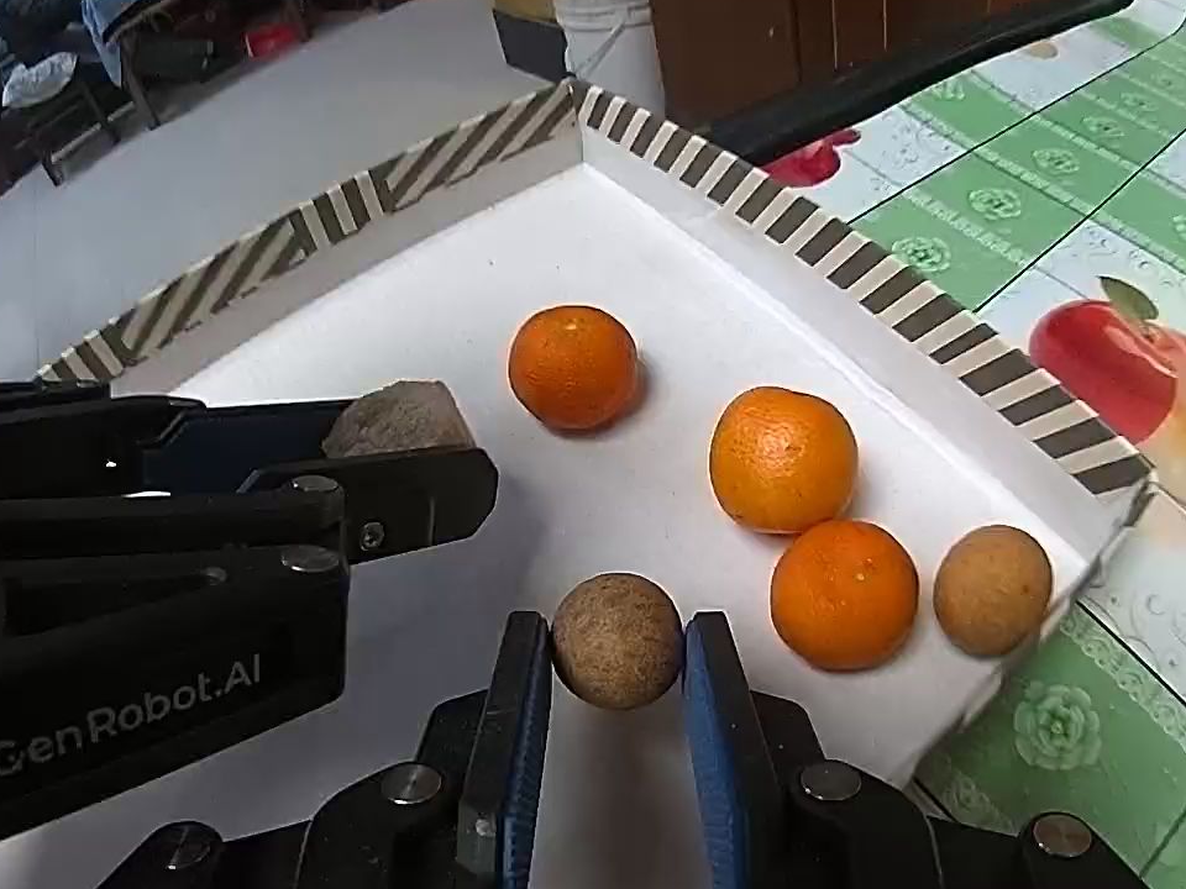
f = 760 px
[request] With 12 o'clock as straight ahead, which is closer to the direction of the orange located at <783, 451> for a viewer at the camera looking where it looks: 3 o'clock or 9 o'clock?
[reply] 3 o'clock
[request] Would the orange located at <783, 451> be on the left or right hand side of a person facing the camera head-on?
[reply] left
